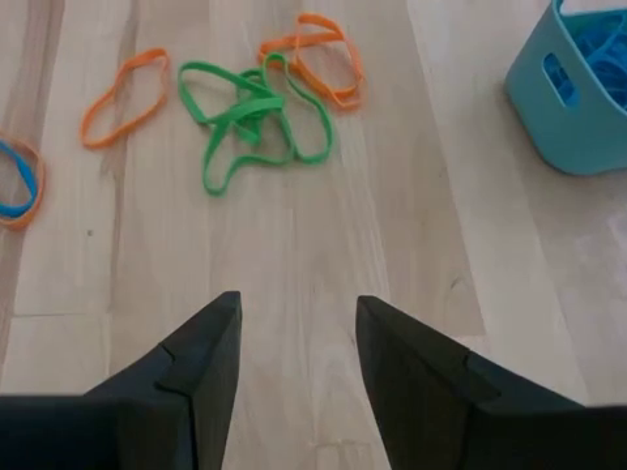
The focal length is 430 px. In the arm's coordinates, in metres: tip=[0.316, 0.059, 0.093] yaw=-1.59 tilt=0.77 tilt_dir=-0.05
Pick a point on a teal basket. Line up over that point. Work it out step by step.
Teal basket: pixel (593, 139)
Going straight down, the gripper lands at: (277, 361)
Error right in the picture ≈ 0.167 m
Error up in the picture ≈ 0.110 m
Picture right, in the arm's axes = (cos(yaw), sin(yaw)) = (cos(-1.59), sin(-1.59)) = (-0.019, -1.000)
Picture up, in the arm's axes = (-sin(yaw), cos(yaw)) = (1.000, -0.019)
Move = error right × picture right + error up × picture up = 0.167 × (-0.019, -1.000) + 0.110 × (1.000, -0.019) = (0.107, -0.169) m
Target = tip + move = (0.316, 0.059) + (0.107, -0.169) = (0.423, -0.110) m
Distance to move = √(0.107² + (-0.169)²) = 0.200 m
Lined up to begin with (within 0.02 m)? 0.200 ≥ 0.02, so no
